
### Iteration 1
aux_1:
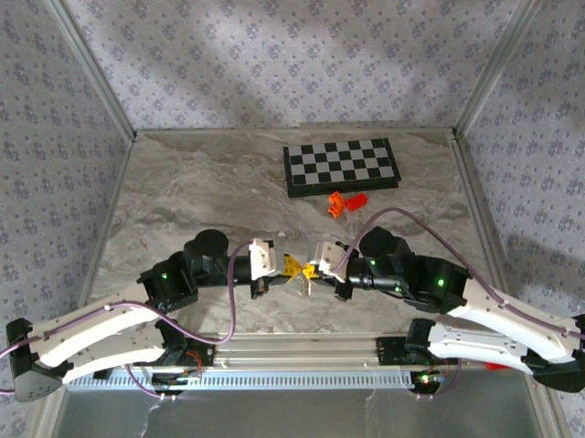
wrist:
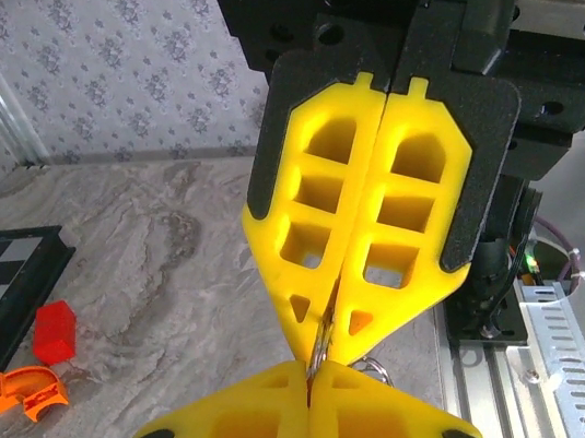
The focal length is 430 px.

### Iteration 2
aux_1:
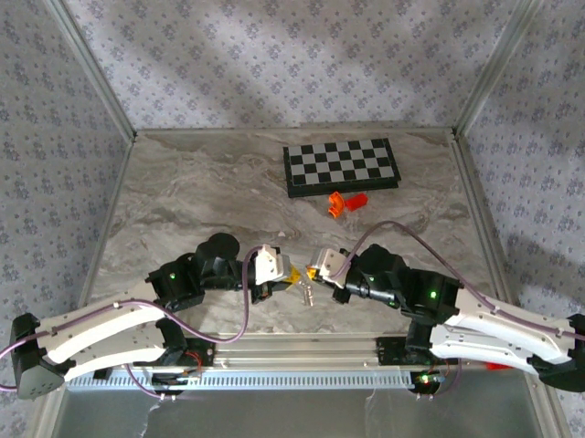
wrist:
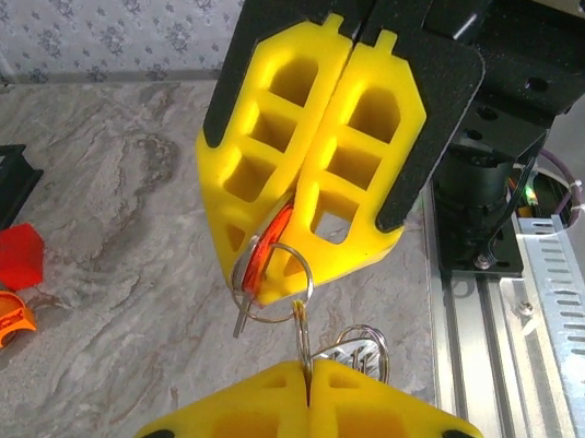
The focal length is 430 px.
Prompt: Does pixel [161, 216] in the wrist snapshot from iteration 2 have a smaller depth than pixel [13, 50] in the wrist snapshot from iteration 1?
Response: Yep

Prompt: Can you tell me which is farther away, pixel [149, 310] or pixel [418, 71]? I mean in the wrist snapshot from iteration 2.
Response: Pixel [149, 310]

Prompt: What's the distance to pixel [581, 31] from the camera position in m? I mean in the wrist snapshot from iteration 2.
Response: 0.098 m

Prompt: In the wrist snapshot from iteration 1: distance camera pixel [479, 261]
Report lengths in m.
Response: 0.404 m

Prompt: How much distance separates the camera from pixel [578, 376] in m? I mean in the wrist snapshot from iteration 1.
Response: 0.355 m

